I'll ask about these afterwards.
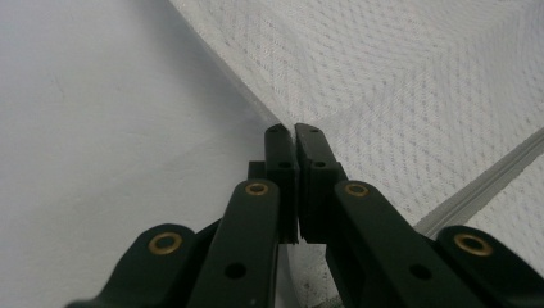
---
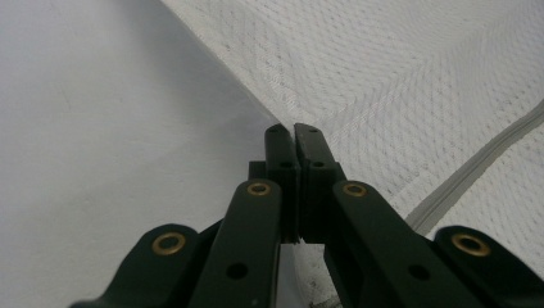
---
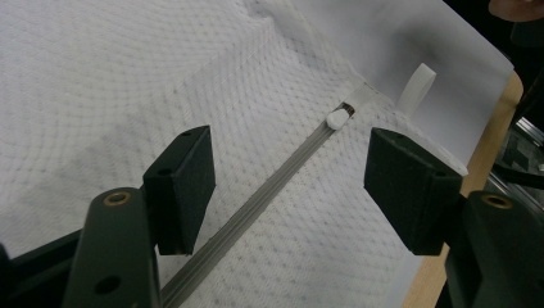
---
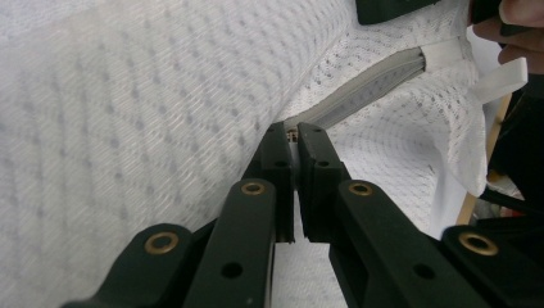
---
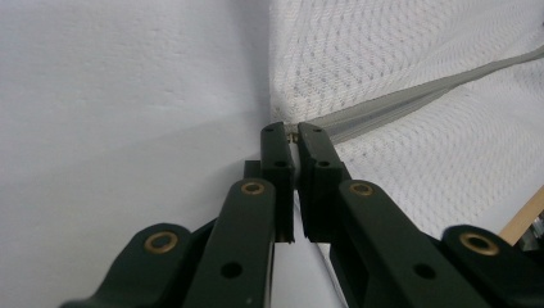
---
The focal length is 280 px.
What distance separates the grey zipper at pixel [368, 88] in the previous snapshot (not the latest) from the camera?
Roughly 5.0 inches
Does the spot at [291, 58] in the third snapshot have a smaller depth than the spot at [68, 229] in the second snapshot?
No
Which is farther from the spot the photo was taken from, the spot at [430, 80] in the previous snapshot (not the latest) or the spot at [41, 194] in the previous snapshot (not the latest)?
The spot at [430, 80] in the previous snapshot (not the latest)
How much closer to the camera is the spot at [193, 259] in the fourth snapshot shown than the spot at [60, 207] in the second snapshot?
1.6 inches
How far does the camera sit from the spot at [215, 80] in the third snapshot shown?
Roughly 6.6 inches
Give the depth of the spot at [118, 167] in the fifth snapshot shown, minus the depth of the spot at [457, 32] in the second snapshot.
-4.4 inches
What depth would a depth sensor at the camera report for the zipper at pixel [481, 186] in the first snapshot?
Roughly 5.1 inches
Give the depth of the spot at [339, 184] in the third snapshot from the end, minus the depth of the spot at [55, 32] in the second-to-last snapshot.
2.8 inches
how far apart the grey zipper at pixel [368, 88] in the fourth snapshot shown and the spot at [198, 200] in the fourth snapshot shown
Roughly 3.5 inches
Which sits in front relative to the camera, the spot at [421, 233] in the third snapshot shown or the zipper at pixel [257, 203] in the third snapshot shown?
The spot at [421, 233] in the third snapshot shown
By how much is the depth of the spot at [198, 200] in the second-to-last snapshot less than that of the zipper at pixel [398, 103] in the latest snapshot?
2.7 inches
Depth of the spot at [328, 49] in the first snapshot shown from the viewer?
Roughly 5.9 inches
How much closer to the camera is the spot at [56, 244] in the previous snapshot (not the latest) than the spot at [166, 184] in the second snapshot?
1.4 inches
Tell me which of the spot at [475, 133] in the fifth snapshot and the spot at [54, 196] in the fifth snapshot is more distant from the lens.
The spot at [475, 133] in the fifth snapshot
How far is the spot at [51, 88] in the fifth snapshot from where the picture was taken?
Roughly 3.5 inches
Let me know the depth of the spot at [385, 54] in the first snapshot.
Roughly 6.3 inches
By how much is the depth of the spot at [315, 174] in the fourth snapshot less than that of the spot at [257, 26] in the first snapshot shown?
2.0 inches
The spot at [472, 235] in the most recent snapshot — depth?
Roughly 2.4 inches
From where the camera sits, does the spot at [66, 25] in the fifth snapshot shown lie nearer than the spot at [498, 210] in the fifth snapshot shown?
Yes
